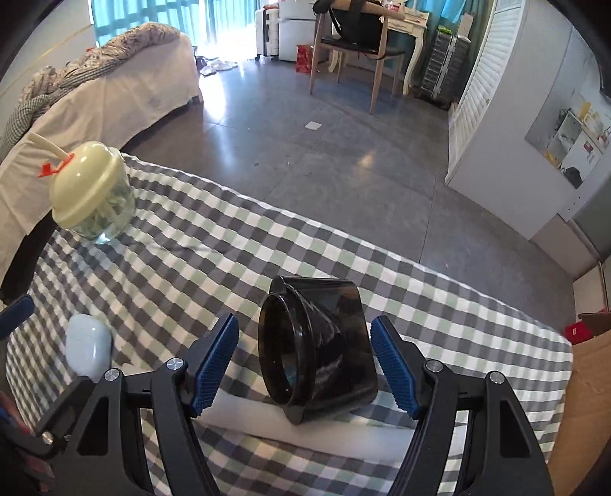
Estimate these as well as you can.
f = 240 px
How far away does the black cup located at x=317, y=349 sit from the point where this was shot?
Answer: about 3.4 inches
So how far away from us is the table located at x=229, y=248 in this picture?
Answer: about 6.1 inches
is the camera less than 2 inches away from point x=398, y=421
Reply YES or NO.
Answer: NO
Between point x=432, y=298 and point x=426, y=74, which is at greater depth?
Answer: point x=426, y=74
closest to cam between point x=413, y=361 and point x=324, y=85?
Answer: point x=413, y=361
What's the camera depth reading for point x=139, y=303?
Answer: about 5.2 inches
What depth does the camera see point x=192, y=315 at?
Answer: about 5.2 inches
